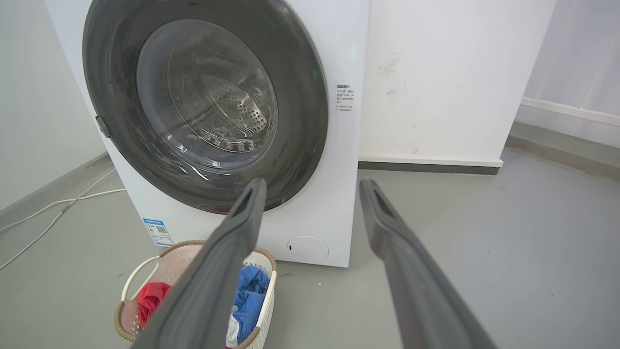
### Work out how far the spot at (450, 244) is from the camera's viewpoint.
I'd estimate 0.762 meters.

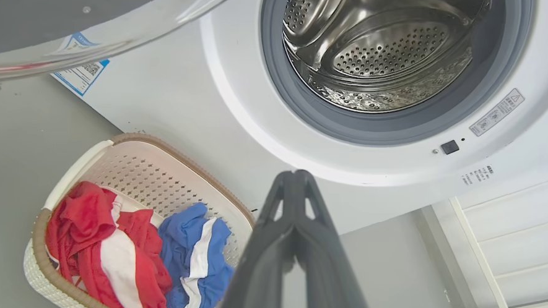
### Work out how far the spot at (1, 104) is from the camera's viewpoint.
I'd estimate 0.487 meters.

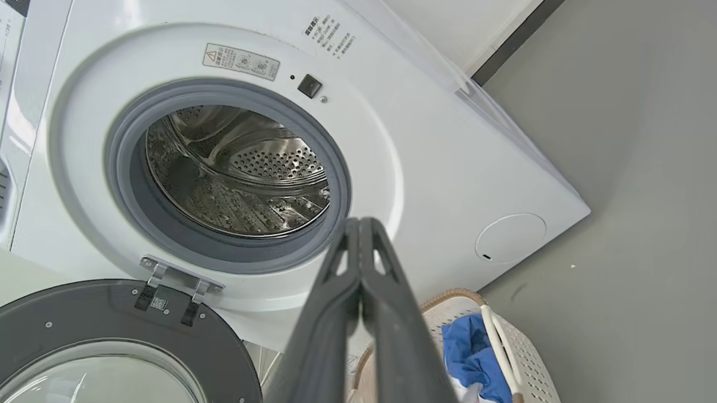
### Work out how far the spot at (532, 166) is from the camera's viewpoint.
I'd estimate 0.499 meters.

